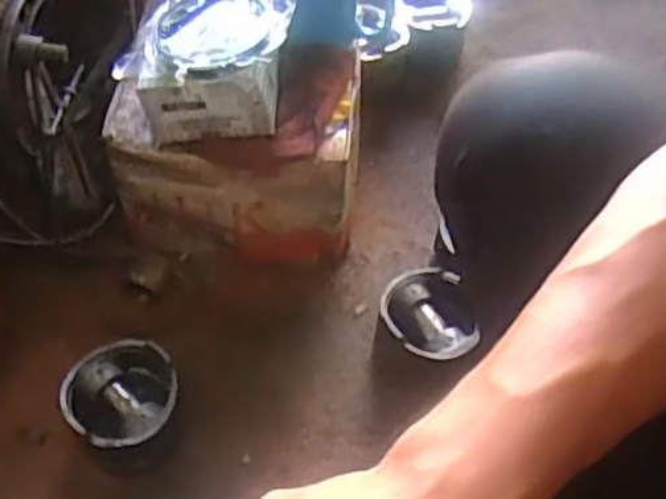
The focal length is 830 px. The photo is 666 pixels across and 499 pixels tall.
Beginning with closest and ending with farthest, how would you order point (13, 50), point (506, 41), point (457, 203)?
1. point (457, 203)
2. point (13, 50)
3. point (506, 41)

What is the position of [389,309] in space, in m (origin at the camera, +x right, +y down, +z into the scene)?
(0.050, 0.054, 0.739)

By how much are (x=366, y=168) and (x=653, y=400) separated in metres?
0.634

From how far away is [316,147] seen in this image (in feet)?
2.358

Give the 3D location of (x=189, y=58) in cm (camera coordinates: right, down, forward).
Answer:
(-12.0, -16.0, 69.1)

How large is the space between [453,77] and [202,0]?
0.406 meters

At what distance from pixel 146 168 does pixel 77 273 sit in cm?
14.3

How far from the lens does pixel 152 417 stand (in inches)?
26.83

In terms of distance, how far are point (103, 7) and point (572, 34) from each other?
622mm

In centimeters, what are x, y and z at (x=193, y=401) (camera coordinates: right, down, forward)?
(-12.8, 14.0, 75.4)

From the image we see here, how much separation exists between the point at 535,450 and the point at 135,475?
493mm

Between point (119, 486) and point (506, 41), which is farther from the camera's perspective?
point (506, 41)

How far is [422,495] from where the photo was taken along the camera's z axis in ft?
1.001

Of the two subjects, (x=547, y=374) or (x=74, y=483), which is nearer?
(x=547, y=374)

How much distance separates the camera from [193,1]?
0.712 m

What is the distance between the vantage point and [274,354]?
2.623 ft

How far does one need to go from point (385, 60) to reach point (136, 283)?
381 millimetres

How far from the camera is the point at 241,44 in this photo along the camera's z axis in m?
0.697

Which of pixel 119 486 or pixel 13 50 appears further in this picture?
pixel 119 486

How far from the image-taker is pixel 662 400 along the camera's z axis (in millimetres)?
330

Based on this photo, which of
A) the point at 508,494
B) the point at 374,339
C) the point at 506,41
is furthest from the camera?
the point at 506,41

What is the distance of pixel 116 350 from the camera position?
27.92 inches

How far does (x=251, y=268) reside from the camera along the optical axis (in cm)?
84.0
